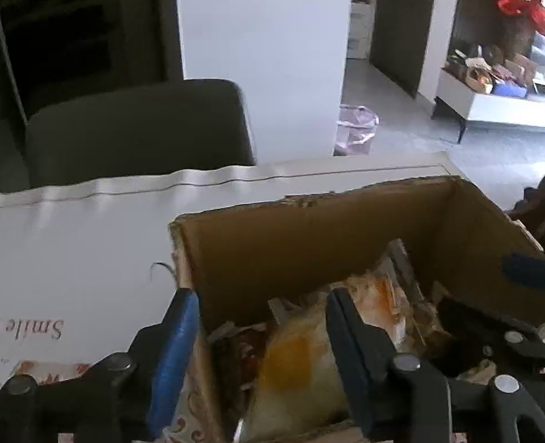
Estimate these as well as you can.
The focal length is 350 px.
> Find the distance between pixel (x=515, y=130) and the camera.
roughly 2.26 m
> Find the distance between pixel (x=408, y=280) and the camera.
roughly 0.27 m
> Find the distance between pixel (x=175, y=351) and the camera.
roughly 0.09 m
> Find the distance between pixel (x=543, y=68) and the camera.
roughly 1.97 m
